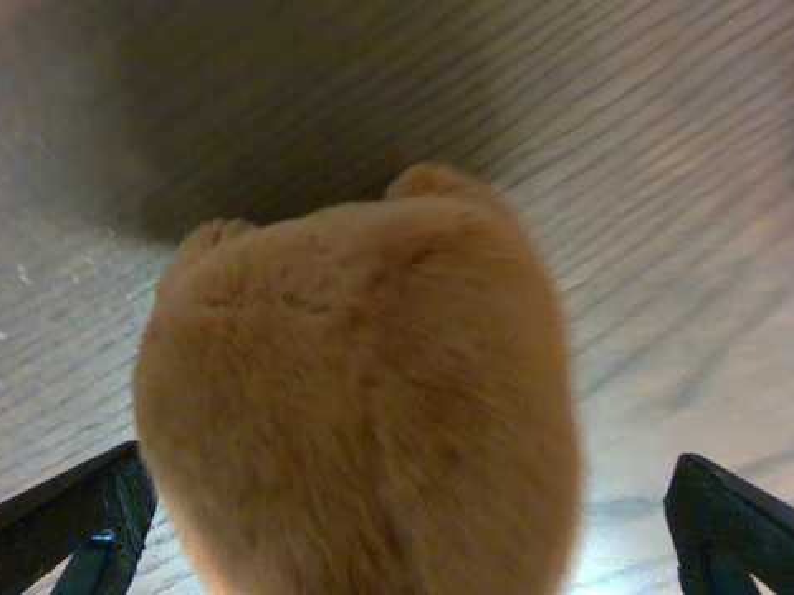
Gripper vs the brown plush at x=354, y=405 in the camera picture: move up or move down to point straight at it?
Answer: up
Relative to my fingertips, how far to the side is the brown plush at x=354, y=405 in millimetres? No need to be exact. Spell it out.
Answer: left: seven millimetres
